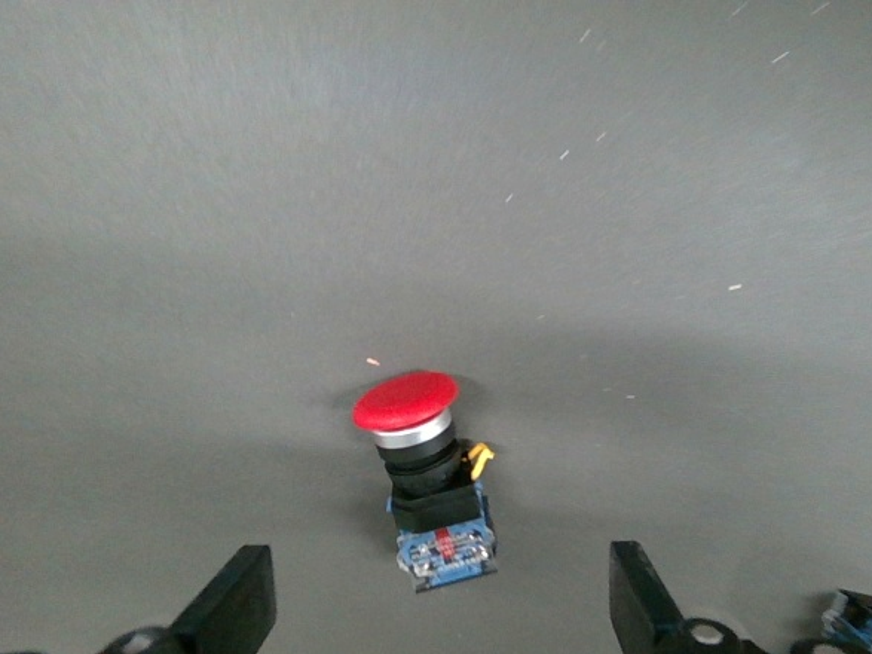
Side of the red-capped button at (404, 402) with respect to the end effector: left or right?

Left

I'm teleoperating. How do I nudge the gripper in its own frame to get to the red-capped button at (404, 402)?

0.016 metres to the left / 0.045 metres up / 0.043 metres forward

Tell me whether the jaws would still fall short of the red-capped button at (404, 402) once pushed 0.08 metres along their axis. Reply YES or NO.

NO

